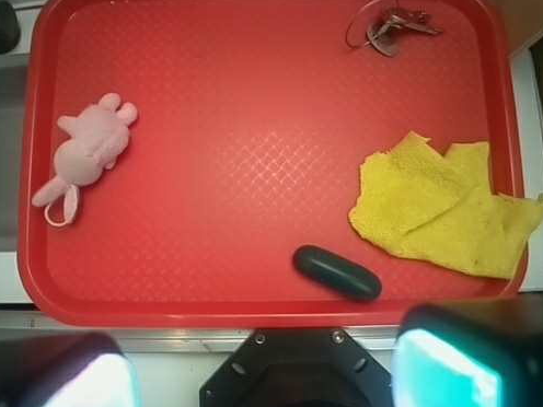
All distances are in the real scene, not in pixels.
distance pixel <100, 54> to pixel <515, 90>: 15 inches.
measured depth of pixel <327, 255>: 11 inches.
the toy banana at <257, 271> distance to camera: Not found.
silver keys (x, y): <394, 26>
